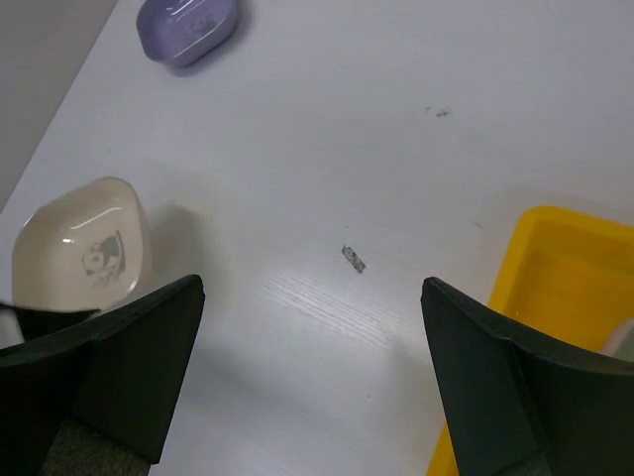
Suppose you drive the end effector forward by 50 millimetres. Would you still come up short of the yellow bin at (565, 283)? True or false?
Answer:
true
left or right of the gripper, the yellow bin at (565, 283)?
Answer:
right
